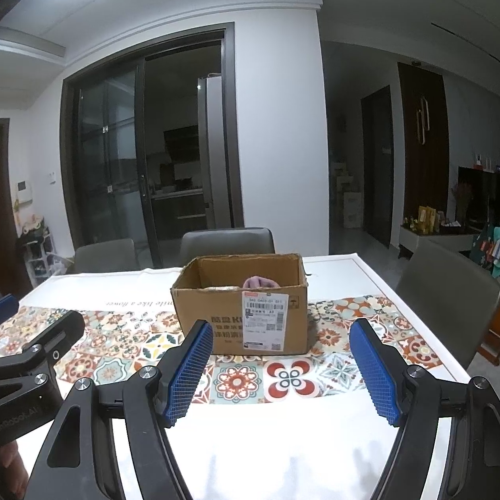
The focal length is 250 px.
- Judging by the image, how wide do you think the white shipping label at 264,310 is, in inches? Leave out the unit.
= 2.9
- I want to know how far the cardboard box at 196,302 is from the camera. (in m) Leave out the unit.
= 0.389
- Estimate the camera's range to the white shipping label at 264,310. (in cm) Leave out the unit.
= 39.2
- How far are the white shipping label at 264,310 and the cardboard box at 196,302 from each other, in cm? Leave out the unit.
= 11.6
